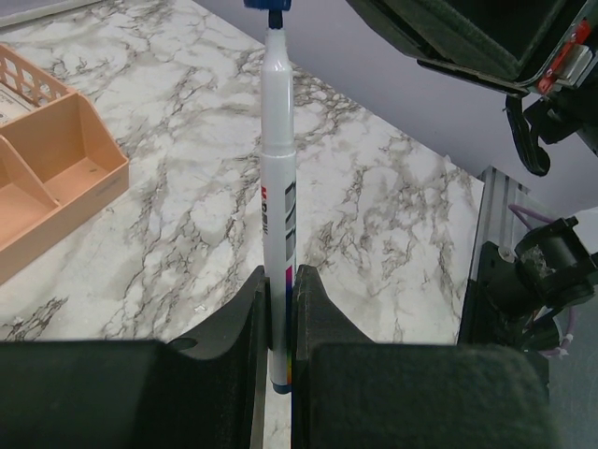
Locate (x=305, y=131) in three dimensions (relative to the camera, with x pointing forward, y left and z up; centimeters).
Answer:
(57.7, -0.4, 15.4)

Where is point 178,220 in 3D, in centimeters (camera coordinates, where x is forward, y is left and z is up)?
(40.7, 13.7, 1.0)

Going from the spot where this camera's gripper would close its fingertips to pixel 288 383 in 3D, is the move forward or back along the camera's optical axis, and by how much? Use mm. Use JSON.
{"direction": "back", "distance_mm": 22}

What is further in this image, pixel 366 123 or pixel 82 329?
pixel 366 123

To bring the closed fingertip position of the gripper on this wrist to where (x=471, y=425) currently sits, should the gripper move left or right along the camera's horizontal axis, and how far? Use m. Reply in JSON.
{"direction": "right", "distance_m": 0.021}

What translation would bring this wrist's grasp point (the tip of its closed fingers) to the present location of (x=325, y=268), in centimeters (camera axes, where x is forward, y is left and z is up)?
(29.0, -3.5, -2.9)

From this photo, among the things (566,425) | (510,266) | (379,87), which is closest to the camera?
(566,425)

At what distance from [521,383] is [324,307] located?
68 millimetres

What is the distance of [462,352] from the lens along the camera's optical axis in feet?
0.109

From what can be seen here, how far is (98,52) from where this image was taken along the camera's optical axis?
517 mm

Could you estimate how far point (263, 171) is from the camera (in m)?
0.098

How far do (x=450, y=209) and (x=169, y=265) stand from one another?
442mm

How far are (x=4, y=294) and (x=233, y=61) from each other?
1.578 feet

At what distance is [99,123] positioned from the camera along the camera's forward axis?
0.358 m

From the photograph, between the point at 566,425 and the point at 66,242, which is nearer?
the point at 66,242

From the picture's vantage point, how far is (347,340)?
2.95 inches

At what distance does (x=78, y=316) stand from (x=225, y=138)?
0.289 m

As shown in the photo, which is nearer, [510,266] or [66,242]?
[66,242]

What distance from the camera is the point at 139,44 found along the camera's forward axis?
0.559 metres

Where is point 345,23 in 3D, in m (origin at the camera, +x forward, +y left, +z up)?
(0.632, -0.074, 0.357)

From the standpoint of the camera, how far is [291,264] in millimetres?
114

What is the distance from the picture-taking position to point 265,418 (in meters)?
0.094

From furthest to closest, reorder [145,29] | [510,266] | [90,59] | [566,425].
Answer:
1. [145,29]
2. [510,266]
3. [90,59]
4. [566,425]

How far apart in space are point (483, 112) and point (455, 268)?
30.4 cm

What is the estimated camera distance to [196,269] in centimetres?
38.1

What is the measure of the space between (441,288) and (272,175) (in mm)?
444

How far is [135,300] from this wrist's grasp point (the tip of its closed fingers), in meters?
0.248
